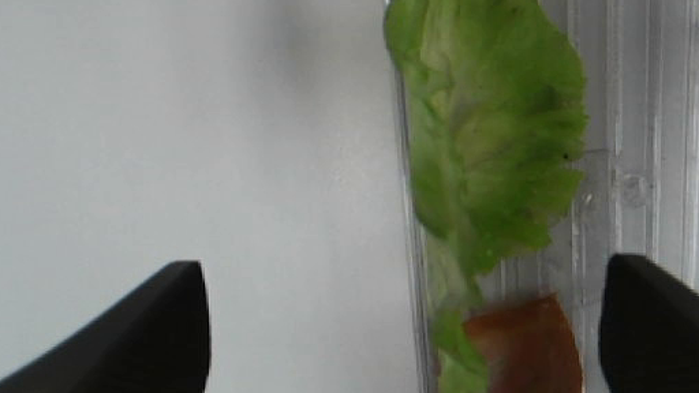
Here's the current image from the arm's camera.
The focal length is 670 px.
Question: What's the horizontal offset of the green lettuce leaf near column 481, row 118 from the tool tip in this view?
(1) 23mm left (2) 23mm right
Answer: (2)

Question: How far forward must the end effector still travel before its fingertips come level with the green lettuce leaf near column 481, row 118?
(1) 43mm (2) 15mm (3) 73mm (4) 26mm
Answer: (3)

